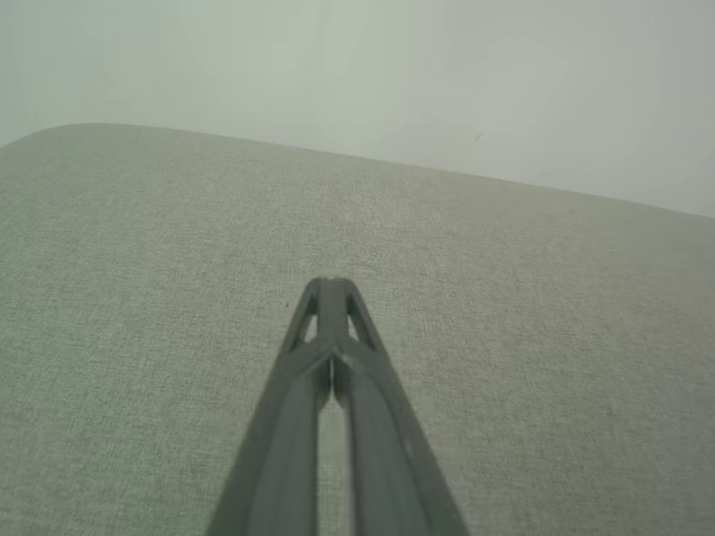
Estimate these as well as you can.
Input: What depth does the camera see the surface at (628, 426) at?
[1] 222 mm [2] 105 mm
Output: 1
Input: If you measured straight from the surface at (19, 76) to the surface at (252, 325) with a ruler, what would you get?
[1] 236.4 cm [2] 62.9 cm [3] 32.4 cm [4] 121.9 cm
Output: 2
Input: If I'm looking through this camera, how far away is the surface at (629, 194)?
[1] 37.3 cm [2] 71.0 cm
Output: 2
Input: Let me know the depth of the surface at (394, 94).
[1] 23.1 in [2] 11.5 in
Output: 1
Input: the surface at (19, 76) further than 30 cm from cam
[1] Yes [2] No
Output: 1
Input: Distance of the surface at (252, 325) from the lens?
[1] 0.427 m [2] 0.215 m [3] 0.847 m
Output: 2
